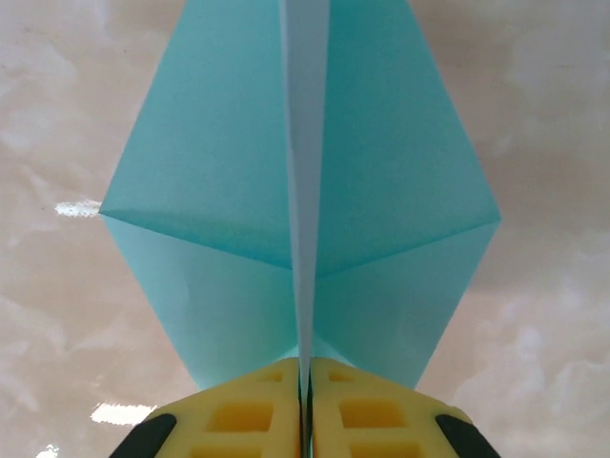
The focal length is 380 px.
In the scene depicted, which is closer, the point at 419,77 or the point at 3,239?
the point at 419,77

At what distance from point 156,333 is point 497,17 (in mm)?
136

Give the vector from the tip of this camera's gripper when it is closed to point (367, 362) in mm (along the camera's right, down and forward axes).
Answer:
(16, -1, 7)

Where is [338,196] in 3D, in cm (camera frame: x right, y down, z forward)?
(0.8, -0.9, 8.7)

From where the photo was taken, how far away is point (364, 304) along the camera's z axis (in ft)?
0.307

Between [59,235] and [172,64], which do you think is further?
[59,235]

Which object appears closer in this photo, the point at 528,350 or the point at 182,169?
the point at 182,169

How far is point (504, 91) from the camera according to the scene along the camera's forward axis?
0.340ft

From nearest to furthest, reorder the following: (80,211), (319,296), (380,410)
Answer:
(380,410) → (319,296) → (80,211)

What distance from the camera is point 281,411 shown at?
65 mm

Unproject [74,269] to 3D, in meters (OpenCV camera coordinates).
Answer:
(-0.072, 0.011, 0.117)

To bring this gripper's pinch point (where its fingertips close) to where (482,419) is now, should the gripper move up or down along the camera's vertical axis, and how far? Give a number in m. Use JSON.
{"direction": "down", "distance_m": 0.026}

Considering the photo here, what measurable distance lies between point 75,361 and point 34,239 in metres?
0.042

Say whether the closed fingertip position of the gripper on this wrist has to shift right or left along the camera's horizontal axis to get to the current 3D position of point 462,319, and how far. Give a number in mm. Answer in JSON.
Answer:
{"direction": "right", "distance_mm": 48}

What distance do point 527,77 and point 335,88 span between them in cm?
5.9

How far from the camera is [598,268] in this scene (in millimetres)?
112

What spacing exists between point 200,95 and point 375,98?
0.040 metres

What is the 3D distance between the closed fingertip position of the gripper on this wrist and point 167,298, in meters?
0.041

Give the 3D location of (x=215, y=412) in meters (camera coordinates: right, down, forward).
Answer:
(-0.016, 0.032, 0.067)

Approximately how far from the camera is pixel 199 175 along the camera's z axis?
0.087 metres

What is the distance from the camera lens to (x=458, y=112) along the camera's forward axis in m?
0.105

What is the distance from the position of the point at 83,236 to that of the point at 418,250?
0.099 m

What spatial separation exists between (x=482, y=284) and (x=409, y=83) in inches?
2.56

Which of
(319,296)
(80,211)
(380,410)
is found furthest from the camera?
(80,211)

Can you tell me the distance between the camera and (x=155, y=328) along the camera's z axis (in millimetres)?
120

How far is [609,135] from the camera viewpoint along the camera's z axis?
0.345ft

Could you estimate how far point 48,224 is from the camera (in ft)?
0.375
